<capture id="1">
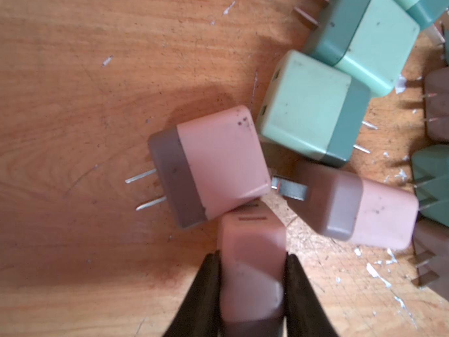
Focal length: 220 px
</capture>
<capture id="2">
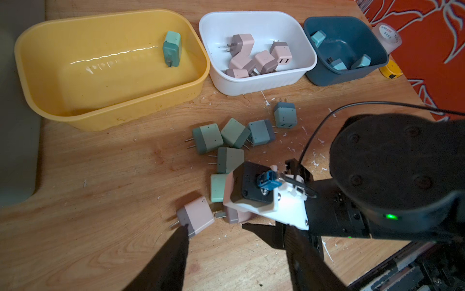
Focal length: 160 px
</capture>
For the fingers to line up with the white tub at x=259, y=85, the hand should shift five centimetres right.
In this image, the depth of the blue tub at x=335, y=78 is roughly thirty-eight centimetres.
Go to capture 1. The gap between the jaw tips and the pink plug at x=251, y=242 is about three centimetres.
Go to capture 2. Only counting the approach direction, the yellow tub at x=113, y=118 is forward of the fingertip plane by seventeen centimetres.
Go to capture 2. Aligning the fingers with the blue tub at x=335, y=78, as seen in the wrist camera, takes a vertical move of four centimetres up.
